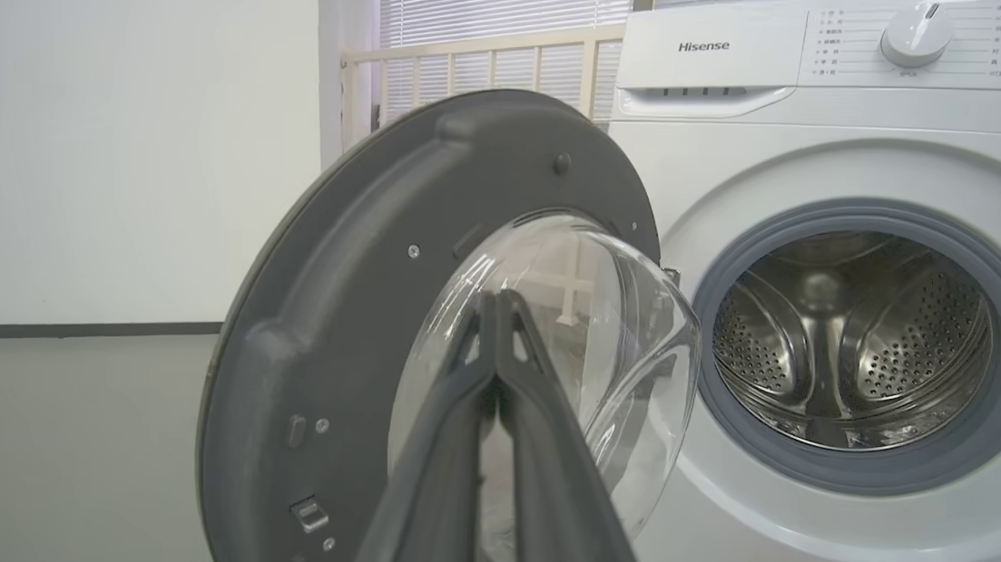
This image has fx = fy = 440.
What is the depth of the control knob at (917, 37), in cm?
42.6
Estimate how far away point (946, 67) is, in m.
0.41
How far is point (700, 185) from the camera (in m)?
0.53
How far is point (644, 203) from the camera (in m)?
0.46
